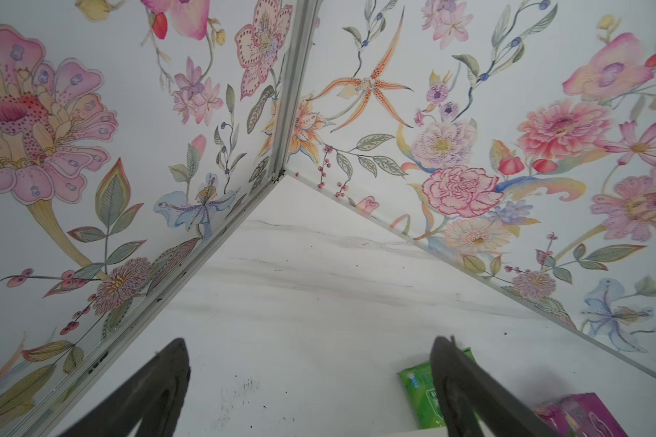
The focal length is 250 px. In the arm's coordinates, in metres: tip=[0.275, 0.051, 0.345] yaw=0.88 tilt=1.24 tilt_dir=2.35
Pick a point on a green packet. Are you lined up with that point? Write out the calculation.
Green packet: at (417, 378)
Spot straight below the gripper: (242, 433)
Gap right in the picture: about 0.267 m
Gap up in the picture: about 0.064 m
Picture right, in the arm's axes = (cos(yaw), sin(yaw)) = (cos(0.88), sin(0.88)) = (0.637, 0.771)
Picture up, in the arm's axes = (-sin(yaw), cos(yaw)) = (-0.771, 0.637)
Move = gap right * picture right + gap up * picture up = 0.267 * (0.637, 0.771) + 0.064 * (-0.771, 0.637) = (0.121, 0.247) m
Goal = tip + move = (0.275, 0.051) + (0.121, 0.247) = (0.396, 0.298) m
Distance to move = sqrt(0.121^2 + 0.247^2) = 0.275 m
Lined up (within 0.02 m)? 0.275 >= 0.02, so no
